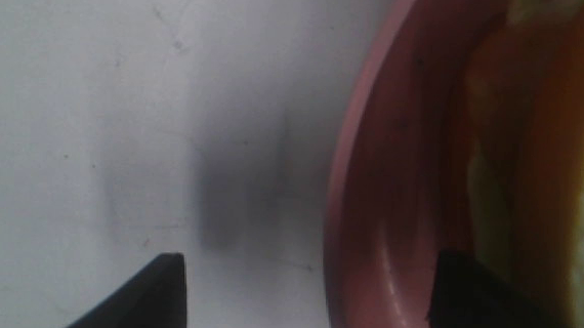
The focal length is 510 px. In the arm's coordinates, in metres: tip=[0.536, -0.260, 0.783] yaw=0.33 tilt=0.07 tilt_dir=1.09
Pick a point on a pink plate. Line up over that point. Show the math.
Pink plate: at (383, 224)
Where the gripper would land: (302, 234)
Error right in the image ≈ 0.021 m
Error up in the image ≈ 0.008 m
Image right, in the arm's axes = (cos(yaw), sin(yaw)) = (cos(0.33), sin(0.33)) = (0.946, 0.324)
Image up, in the arm's axes = (-sin(yaw), cos(yaw)) = (-0.324, 0.946)
Move = error right * image right + error up * image up = 0.021 * (0.946, 0.324) + 0.008 * (-0.324, 0.946) = (0.017, 0.014) m
Goal = tip + move = (0.536, -0.260) + (0.017, 0.014) = (0.553, -0.246) m
Distance to move = sqrt(0.017^2 + 0.014^2) = 0.022 m
Lined up already (within 0.02 m)? 0.022 >= 0.02, so no
